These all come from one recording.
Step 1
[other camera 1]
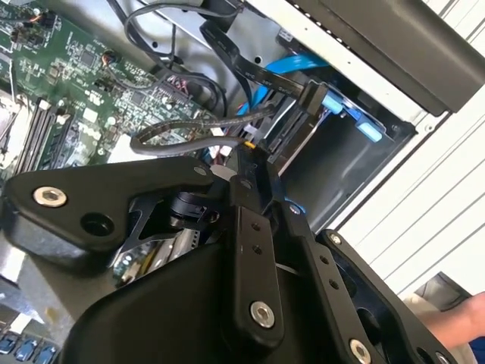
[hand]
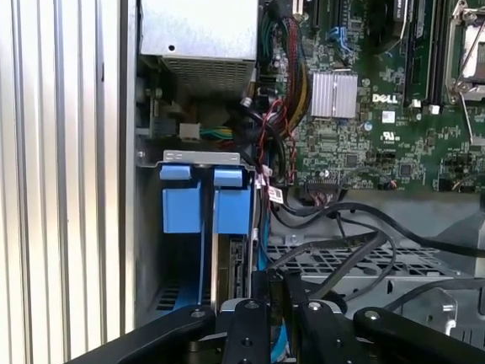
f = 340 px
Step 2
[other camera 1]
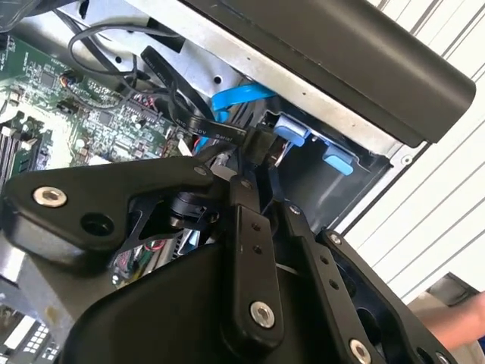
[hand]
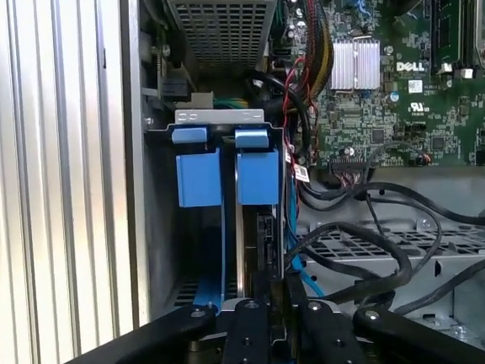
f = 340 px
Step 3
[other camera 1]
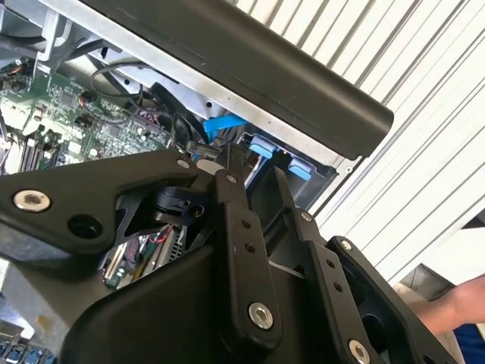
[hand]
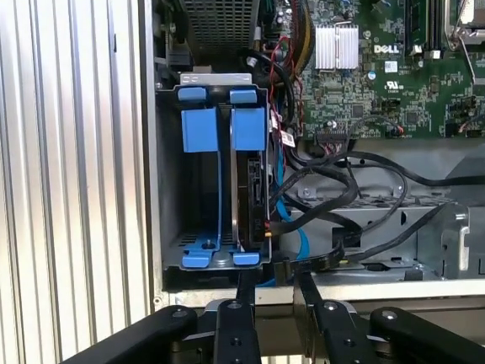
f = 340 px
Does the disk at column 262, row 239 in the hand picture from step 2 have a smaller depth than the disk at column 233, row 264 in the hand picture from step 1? Yes.
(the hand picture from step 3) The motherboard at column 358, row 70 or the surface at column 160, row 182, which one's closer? The surface at column 160, row 182.
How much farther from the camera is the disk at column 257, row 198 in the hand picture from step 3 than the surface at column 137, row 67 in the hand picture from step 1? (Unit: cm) 3.6 cm.
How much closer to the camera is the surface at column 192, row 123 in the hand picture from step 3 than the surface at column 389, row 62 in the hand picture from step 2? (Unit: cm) 9.4 cm.
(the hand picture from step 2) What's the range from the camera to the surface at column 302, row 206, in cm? 31.9 cm.
